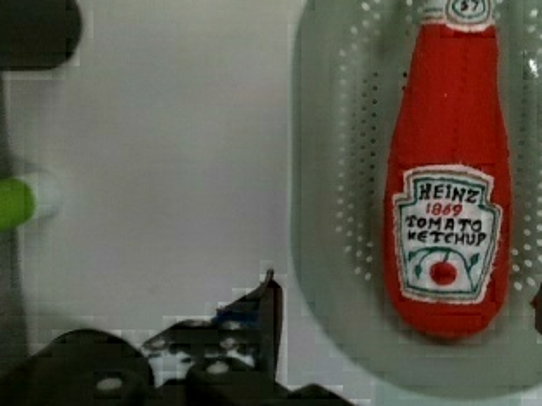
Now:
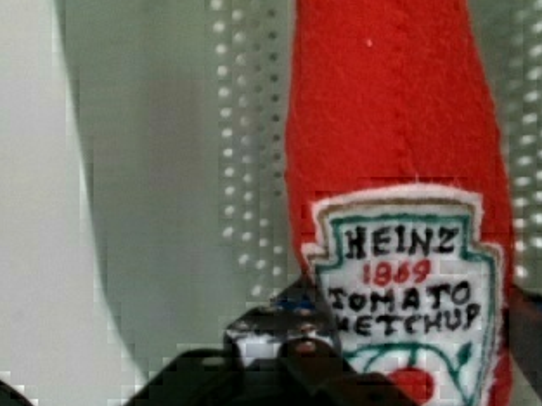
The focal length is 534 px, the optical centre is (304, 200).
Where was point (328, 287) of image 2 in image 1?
moved
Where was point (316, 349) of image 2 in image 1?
on the gripper
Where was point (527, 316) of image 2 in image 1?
on the gripper
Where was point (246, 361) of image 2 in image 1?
on the gripper
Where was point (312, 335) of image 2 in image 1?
on the gripper
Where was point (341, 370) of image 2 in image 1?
on the gripper
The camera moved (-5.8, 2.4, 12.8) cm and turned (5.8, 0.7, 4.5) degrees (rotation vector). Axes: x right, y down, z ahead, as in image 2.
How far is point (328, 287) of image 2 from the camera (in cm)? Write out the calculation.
In image 1: it moved, so can't triangulate
Depth by eye ≈ 14.1 cm
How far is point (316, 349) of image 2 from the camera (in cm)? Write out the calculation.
In image 1: it moves with the camera, so can't triangulate
Depth by eye ≈ 11.0 cm
